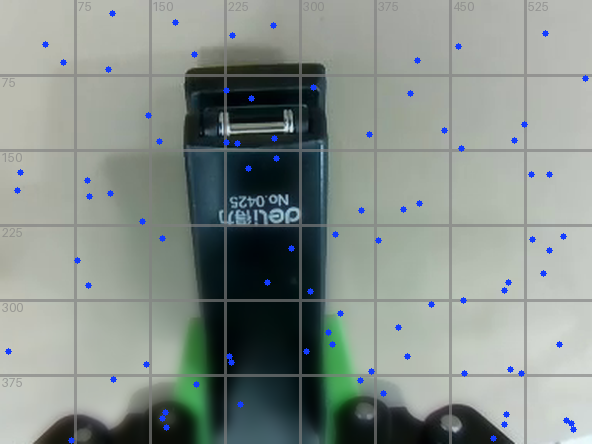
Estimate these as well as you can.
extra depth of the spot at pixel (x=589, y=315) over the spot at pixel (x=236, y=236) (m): 0.102
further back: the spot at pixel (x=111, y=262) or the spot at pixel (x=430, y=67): spot at pixel (x=111, y=262)
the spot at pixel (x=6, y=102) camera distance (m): 0.137
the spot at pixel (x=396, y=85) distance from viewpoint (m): 0.141
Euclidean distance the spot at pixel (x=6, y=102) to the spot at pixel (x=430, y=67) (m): 0.114
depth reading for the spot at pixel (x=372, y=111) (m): 0.146
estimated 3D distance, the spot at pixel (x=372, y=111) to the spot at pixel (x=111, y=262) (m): 0.098
